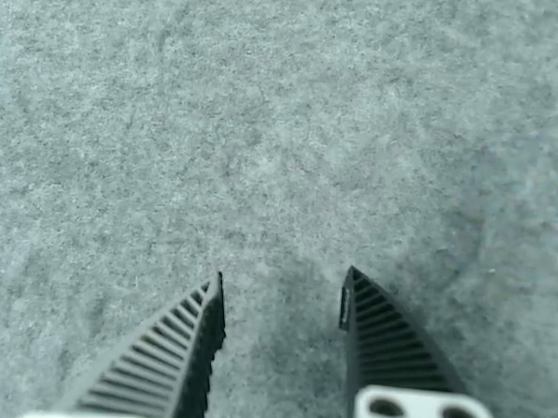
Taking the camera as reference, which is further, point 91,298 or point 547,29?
point 547,29

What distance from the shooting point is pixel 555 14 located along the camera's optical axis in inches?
7.64

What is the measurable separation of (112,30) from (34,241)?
0.373 ft

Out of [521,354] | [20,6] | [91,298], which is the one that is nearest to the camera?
[521,354]

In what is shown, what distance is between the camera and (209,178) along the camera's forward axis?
178mm

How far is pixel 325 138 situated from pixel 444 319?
84 mm

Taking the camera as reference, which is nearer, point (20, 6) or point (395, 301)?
point (395, 301)

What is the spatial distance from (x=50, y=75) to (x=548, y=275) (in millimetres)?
232

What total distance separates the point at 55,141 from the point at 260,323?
0.13 metres

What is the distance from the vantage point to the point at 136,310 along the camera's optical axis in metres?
0.16

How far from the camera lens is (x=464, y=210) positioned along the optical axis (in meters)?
0.16

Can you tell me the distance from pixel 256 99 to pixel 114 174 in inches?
2.78

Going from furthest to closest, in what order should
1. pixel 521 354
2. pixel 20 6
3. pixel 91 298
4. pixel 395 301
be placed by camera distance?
pixel 20 6, pixel 91 298, pixel 521 354, pixel 395 301

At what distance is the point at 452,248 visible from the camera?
156 millimetres

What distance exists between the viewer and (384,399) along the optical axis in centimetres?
7.4

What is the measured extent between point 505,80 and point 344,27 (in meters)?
0.07

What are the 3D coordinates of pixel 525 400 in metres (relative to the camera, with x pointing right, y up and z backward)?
(0.078, -0.061, -0.135)

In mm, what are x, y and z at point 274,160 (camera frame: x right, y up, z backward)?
(-2, 20, -178)

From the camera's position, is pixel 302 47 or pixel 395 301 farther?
pixel 302 47

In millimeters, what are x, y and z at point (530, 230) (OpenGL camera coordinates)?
(91, -8, -156)

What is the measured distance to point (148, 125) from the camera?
0.19 m

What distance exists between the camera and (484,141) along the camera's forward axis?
0.563ft

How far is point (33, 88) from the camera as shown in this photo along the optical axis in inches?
8.13
